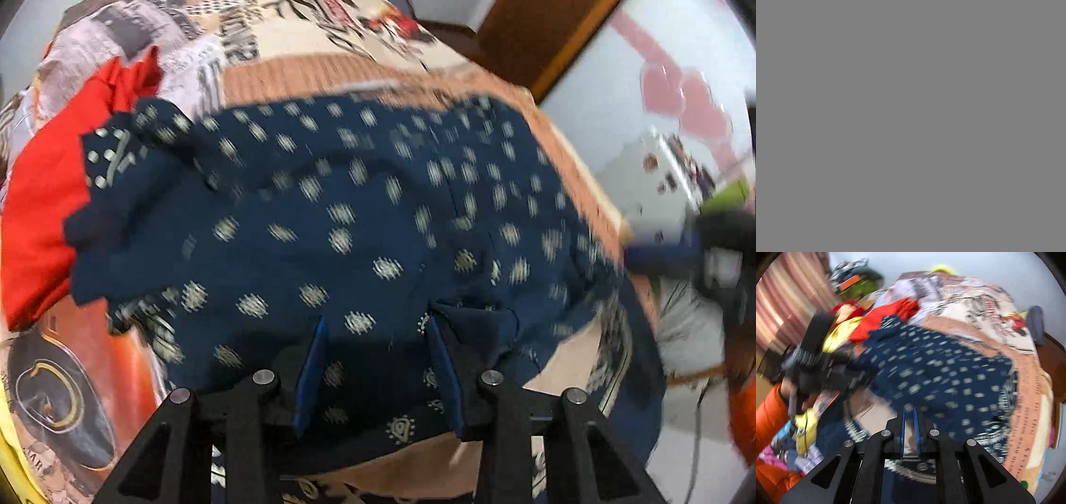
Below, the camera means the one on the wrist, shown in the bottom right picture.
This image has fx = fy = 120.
Which is nearest the camera out of the spot at pixel (1003, 343) and the spot at pixel (827, 380)?
A) the spot at pixel (827, 380) B) the spot at pixel (1003, 343)
Answer: A
how far is it the spot at pixel (884, 406) to the spot at pixel (840, 412)
A) 108 mm B) 249 mm C) 71 mm D) 164 mm
Answer: A
Next: the spot at pixel (887, 373) or the spot at pixel (884, 406), which is closer to the camera?
A) the spot at pixel (884, 406) B) the spot at pixel (887, 373)
Answer: A
Estimate how far the spot at pixel (1003, 343) lies from the spot at pixel (827, 380) in the physical scene.
A) 208 mm B) 936 mm C) 442 mm D) 98 mm
Answer: C
